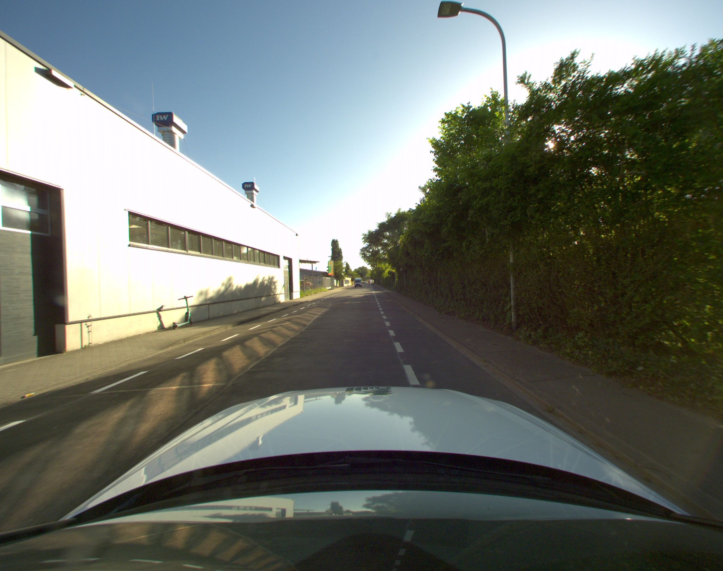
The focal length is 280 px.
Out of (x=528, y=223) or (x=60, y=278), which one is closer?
(x=528, y=223)

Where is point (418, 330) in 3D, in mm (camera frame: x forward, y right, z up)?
(8337, 1695, -1326)

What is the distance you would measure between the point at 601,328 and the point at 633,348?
0.54 metres

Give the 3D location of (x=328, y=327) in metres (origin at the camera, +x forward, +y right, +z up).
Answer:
(8.82, -1.03, -1.31)

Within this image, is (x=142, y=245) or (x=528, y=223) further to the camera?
(x=142, y=245)

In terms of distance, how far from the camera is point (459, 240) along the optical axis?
922 cm

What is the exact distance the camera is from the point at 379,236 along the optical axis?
99.8ft

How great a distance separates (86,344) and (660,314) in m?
12.6

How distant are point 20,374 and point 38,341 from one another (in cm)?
180

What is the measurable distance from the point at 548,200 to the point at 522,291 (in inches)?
93.5

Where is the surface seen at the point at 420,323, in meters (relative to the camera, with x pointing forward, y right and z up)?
(9.84, 2.09, -1.33)

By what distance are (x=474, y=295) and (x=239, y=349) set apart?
7533 mm

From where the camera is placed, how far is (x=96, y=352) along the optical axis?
7.49 meters

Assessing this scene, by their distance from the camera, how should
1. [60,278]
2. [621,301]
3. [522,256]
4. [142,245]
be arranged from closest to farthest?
1. [621,301]
2. [522,256]
3. [60,278]
4. [142,245]

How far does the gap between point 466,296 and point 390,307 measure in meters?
5.39

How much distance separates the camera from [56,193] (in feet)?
24.2

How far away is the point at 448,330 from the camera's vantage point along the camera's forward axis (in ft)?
27.0

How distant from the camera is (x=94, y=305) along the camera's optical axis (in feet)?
26.9

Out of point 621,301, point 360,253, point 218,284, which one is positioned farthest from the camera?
point 360,253

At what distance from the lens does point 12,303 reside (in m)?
6.61

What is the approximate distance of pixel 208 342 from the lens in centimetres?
813

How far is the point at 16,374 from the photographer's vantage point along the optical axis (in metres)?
5.79

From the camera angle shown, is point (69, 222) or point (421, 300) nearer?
point (69, 222)
